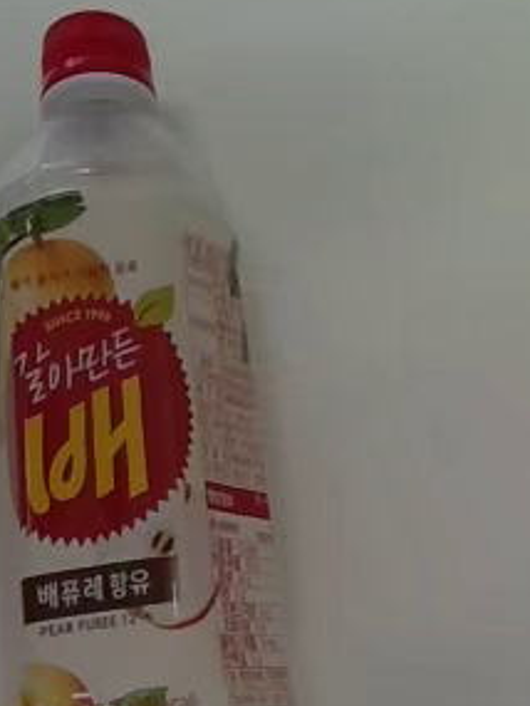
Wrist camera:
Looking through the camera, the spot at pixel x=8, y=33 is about 33.1 cm away.
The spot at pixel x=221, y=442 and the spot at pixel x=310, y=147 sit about 13.5 cm from each other.
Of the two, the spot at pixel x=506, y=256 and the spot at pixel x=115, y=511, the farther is the spot at pixel x=506, y=256.
